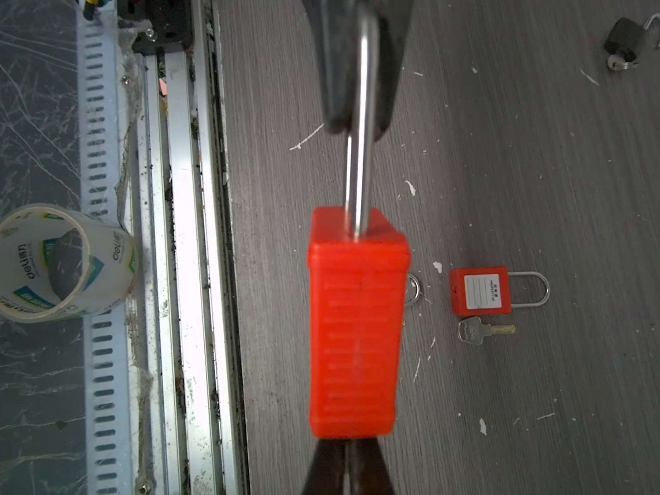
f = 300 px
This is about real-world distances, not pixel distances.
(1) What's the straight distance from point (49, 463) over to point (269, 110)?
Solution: Straight line: 35.7 cm.
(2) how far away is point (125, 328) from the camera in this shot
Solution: 28.1 cm from the camera.
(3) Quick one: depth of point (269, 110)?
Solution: I'd say 30.5 cm.
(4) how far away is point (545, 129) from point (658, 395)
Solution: 25.0 cm or so.
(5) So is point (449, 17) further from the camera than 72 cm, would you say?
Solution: no
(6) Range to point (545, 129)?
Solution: About 28.4 cm from the camera.
